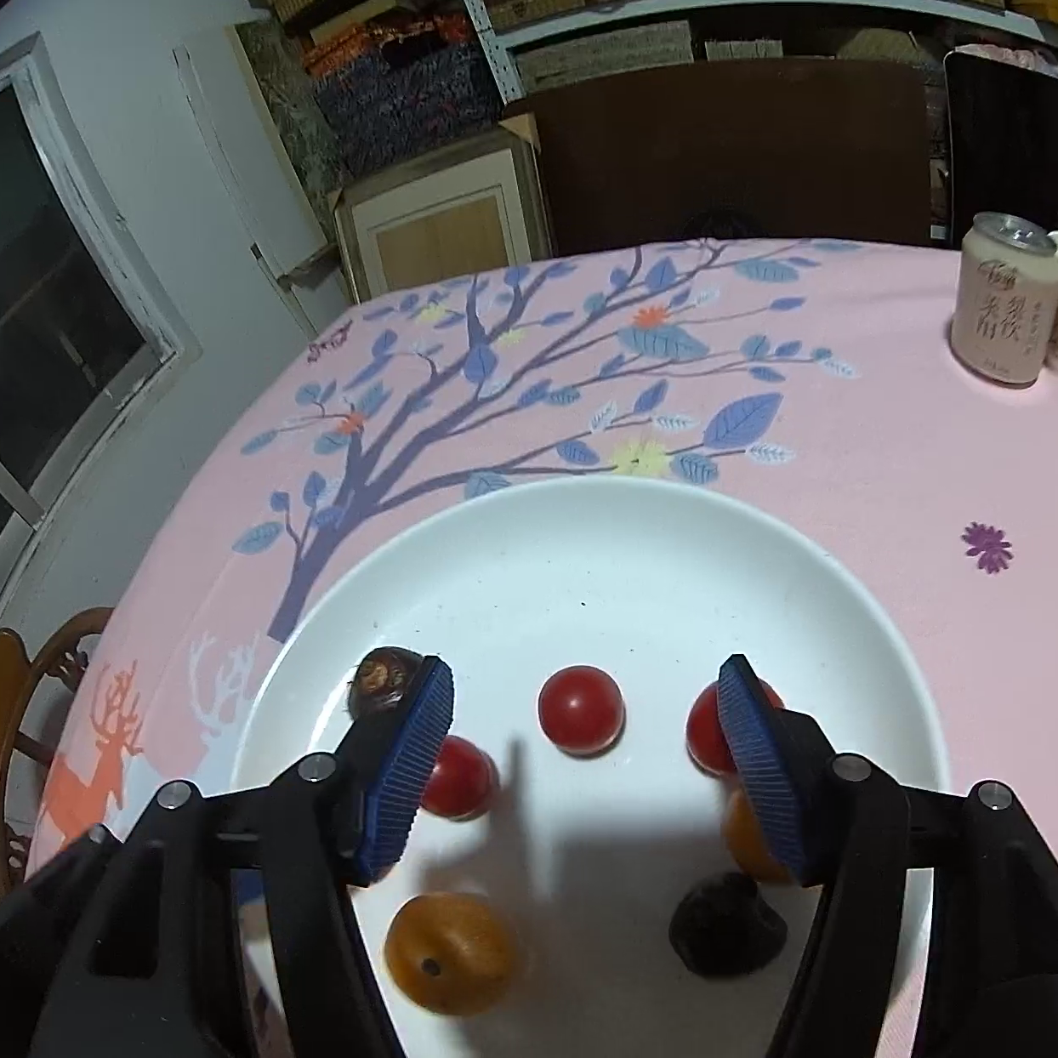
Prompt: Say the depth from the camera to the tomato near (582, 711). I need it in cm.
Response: It's roughly 15.8 centimetres from the lens.

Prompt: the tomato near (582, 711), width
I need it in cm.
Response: roughly 2.9 centimetres

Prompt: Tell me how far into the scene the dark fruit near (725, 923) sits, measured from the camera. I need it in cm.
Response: Somewhere near 10.5 centimetres.

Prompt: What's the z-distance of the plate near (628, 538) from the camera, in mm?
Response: Looks like 208 millimetres.

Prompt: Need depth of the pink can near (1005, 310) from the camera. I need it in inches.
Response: I'd say 7.7 inches.

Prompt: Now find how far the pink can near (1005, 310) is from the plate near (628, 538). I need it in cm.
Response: Close to 24.3 centimetres.

